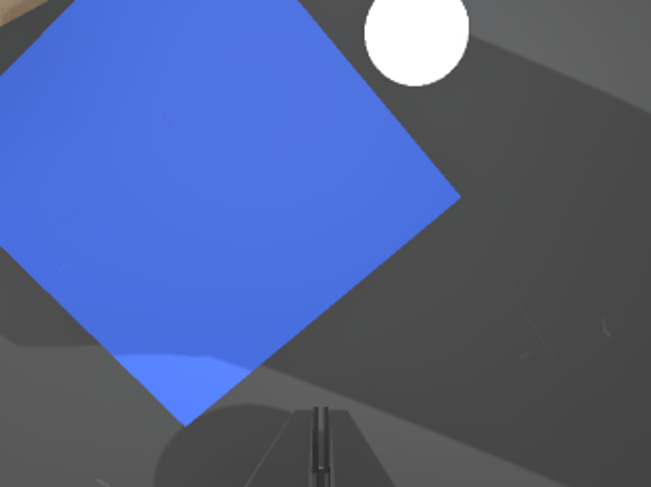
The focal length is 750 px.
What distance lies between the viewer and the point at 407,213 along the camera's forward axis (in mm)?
195

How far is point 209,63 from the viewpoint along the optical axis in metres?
0.185

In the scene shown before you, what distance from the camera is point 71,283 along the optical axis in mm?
197

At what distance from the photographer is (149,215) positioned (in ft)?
0.635

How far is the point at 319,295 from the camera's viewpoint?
0.199 m

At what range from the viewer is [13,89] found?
0.186m

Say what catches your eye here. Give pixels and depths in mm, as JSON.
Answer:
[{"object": "coin", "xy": [417, 31], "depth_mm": 188}, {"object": "tile", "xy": [189, 161], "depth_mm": 191}]

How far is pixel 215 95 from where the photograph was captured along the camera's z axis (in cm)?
18.7
